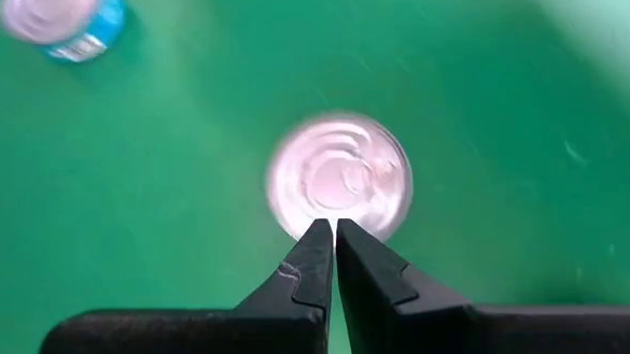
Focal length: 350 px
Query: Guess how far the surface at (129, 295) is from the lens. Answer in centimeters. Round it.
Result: About 24 centimeters.
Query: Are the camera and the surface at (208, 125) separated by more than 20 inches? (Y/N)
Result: N.
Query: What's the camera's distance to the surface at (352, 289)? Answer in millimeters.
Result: 85 millimeters, roughly.
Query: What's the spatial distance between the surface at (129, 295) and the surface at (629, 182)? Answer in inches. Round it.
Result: It comes to 13 inches.
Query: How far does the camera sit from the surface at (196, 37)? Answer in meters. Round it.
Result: The surface at (196, 37) sits about 0.28 meters away.
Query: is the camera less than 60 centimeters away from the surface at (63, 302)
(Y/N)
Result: Y.
